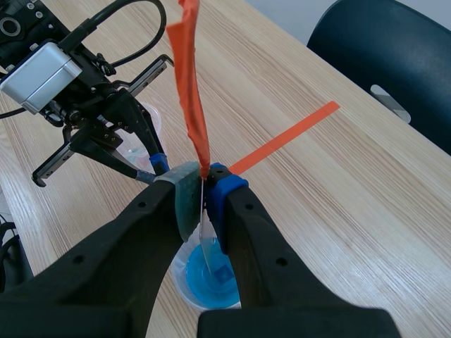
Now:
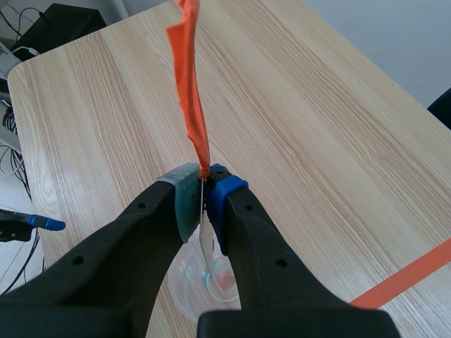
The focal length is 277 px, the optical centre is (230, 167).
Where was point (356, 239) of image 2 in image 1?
[245, 124]
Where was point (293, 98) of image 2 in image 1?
[200, 40]
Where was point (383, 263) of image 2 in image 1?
[264, 136]
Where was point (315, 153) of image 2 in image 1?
[216, 74]
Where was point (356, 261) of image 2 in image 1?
[245, 137]
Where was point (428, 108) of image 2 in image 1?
[307, 45]
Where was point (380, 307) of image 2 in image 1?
[261, 162]
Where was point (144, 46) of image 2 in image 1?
[77, 12]
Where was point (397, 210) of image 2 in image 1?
[275, 103]
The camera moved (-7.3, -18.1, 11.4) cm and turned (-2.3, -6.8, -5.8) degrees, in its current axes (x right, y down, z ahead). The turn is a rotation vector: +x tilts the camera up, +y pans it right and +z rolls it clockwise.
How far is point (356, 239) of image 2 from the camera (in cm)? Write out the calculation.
Match in image 1: (245, 124)
Lens distortion: small
Without the rotation = (245, 124) rotated by (2.3, 6.8, 5.8) degrees = (283, 115)
Disparity in y = 115 - 239 = -124 px
Pixels from centre = 115 - 167 = -52 px
Depth = (focal length * move down - pixels from centre * move ahead) / disparity = (277 * (-18.1) - (-52) * 11.4) / (-124) = (-5013.7 - (-592.8)) / (-124) = -4420.9 / (-124) = 35.7 cm
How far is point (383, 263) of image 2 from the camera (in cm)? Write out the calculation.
Match in image 1: (264, 136)
Lens distortion: small
Without the rotation = (264, 136) rotated by (2.3, 6.8, 5.8) degrees = (302, 129)
Disparity in y = 129 - 263 = -134 px
Pixels from centre = 129 - 167 = -38 px
Depth = (focal length * move down - pixels from centre * move ahead) / disparity = (277 * (-18.1) - (-38) * 11.4) / (-134) = (-5013.7 - (-433.2)) / (-134) = -4580.5 / (-134) = 34.2 cm
